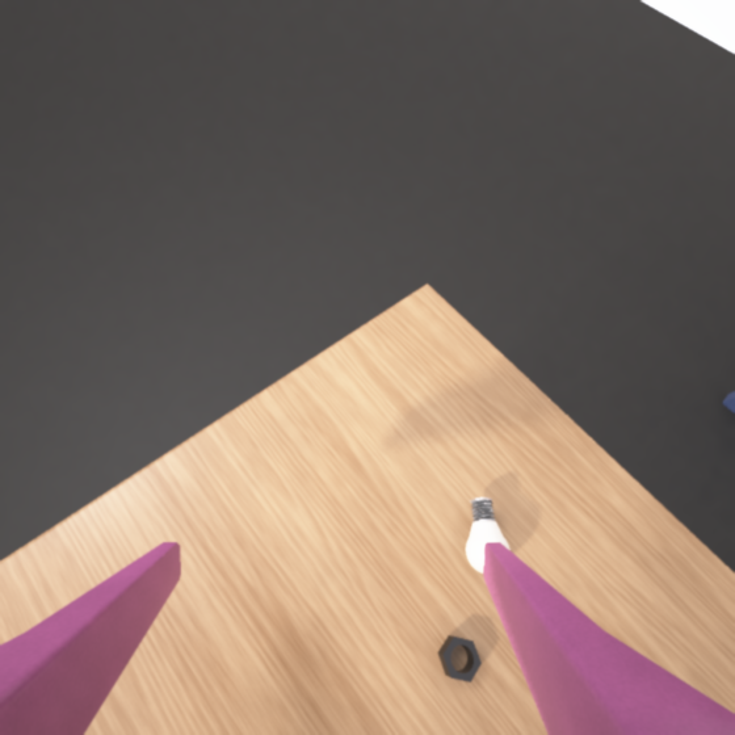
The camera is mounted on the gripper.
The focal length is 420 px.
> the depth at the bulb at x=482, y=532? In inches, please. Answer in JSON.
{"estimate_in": 8.3}
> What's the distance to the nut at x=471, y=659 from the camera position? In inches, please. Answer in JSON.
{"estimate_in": 7.7}
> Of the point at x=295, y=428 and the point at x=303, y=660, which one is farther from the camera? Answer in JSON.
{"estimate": "point at x=295, y=428"}
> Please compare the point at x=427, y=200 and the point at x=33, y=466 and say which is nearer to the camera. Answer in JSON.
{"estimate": "point at x=33, y=466"}
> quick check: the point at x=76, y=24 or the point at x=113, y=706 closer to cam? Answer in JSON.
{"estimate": "point at x=113, y=706"}
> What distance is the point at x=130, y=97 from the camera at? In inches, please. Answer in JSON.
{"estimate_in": 71.5}
